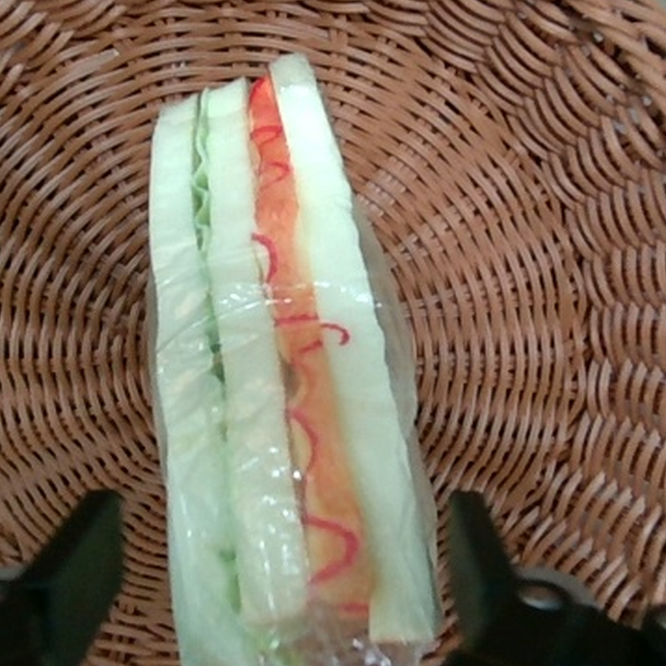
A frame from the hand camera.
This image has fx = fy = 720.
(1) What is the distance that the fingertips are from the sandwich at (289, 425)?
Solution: Roughly 1.4 in.
